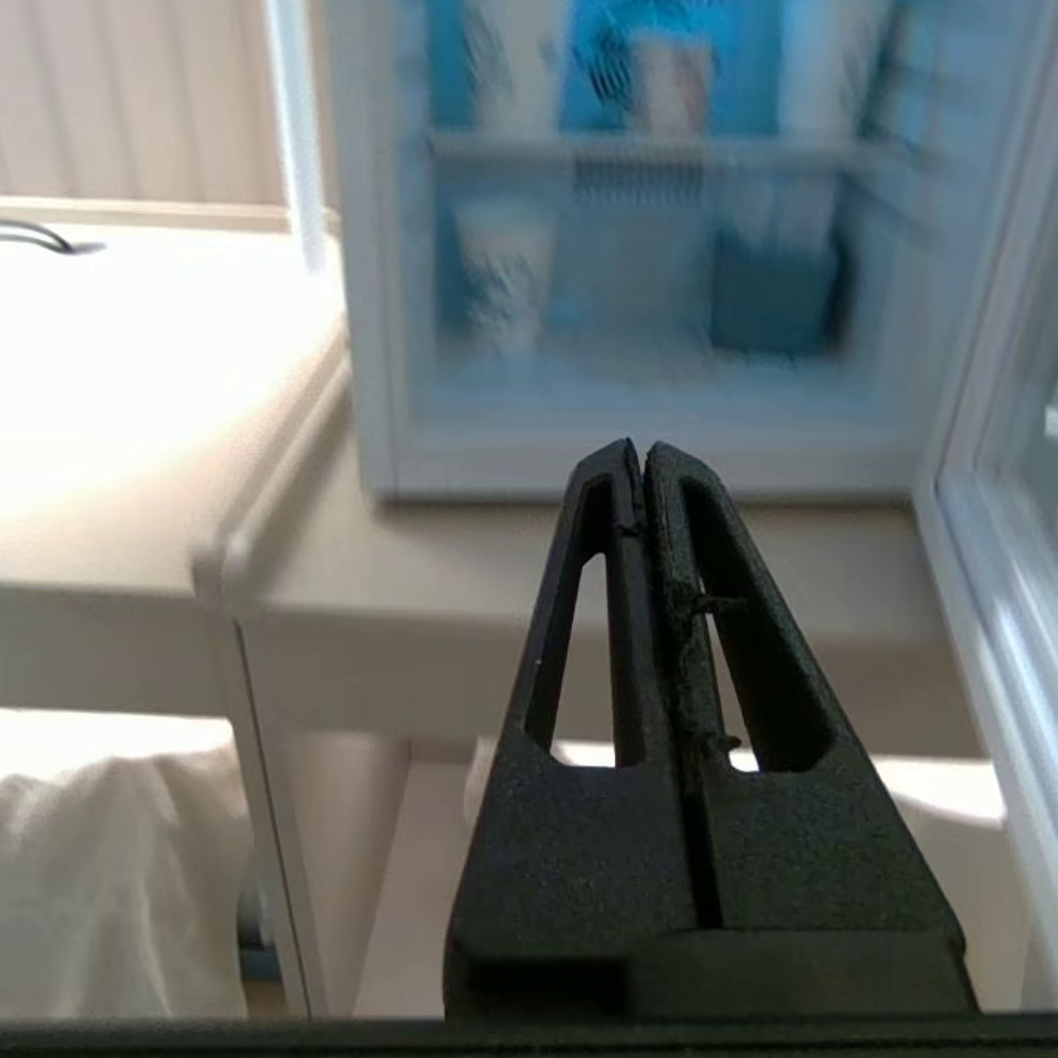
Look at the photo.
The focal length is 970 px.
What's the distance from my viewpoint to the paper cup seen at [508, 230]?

63.6 centimeters

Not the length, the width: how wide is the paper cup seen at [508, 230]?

5.6 centimeters

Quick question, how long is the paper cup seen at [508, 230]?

10.3 centimeters

